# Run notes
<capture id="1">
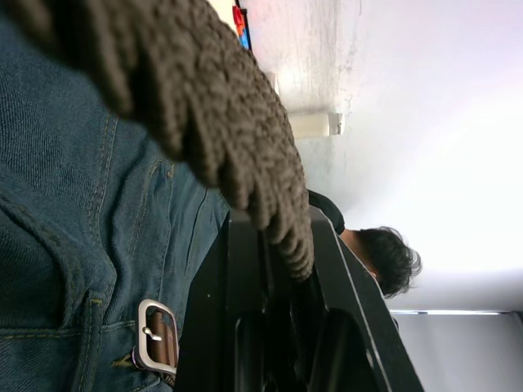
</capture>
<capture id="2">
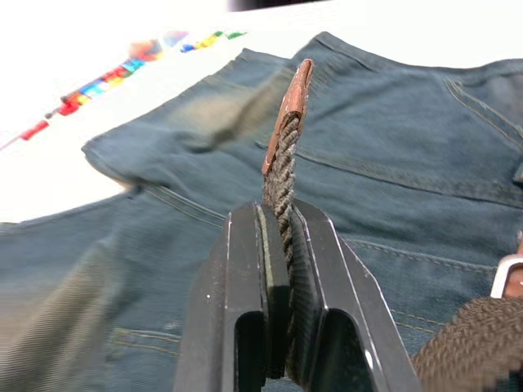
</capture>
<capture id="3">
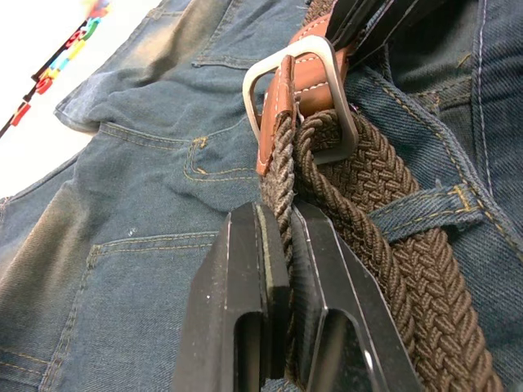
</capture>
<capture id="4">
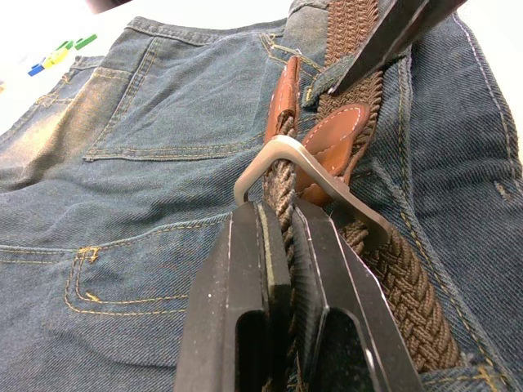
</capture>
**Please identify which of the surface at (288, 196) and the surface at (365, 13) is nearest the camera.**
surface at (288, 196)

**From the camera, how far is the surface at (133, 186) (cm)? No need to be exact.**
21

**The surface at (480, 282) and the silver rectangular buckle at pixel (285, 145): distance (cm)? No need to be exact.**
7

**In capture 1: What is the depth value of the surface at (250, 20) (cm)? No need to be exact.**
55

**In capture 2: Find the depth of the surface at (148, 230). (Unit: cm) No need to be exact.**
23

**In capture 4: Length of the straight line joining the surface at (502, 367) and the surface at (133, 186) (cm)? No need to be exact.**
20

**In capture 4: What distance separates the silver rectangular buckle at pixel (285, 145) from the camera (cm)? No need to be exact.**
9

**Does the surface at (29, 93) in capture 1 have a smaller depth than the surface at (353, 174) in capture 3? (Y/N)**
N.

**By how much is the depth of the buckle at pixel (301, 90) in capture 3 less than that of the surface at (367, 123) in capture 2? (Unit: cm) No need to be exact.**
16

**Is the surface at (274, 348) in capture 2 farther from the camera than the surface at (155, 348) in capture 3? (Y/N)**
N.

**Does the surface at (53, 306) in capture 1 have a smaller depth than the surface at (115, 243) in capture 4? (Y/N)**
Y.

